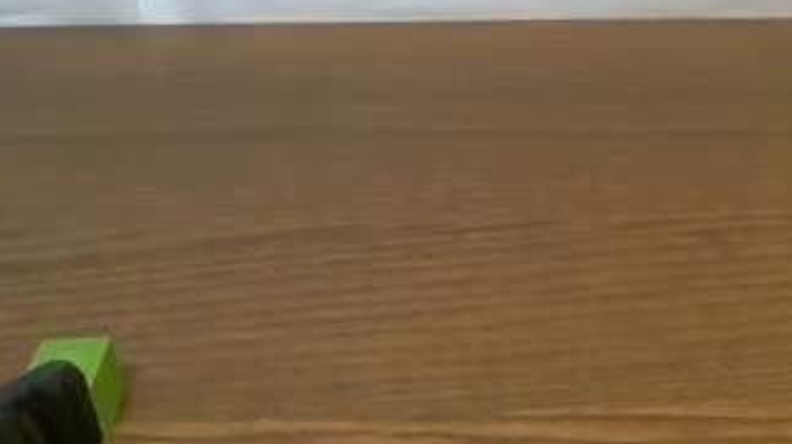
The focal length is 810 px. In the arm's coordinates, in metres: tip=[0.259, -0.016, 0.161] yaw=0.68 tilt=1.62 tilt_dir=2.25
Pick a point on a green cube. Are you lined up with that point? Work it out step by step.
Green cube: pixel (99, 349)
Spot straight below the gripper: below the image
Gap right in the image ≈ -0.157 m
Gap up in the image ≈ 0.145 m
Image right, in the arm's axes = (cos(yaw), sin(yaw)) = (cos(0.68), sin(0.68)) = (0.778, 0.629)
Image up, in the arm's axes = (-sin(yaw), cos(yaw)) = (-0.629, 0.778)
Move = gap right * image right + gap up * image up = -0.157 * (0.778, 0.629) + 0.145 * (-0.629, 0.778) = (-0.213, 0.014) m
Target = tip + move = (0.259, -0.016) + (-0.213, 0.014) = (0.046, -0.002) m
Length of the move = sqrt((-0.213)^2 + 0.014^2) = 0.213 m
Lined up (within 0.02 m)? 0.213 >= 0.02, so no
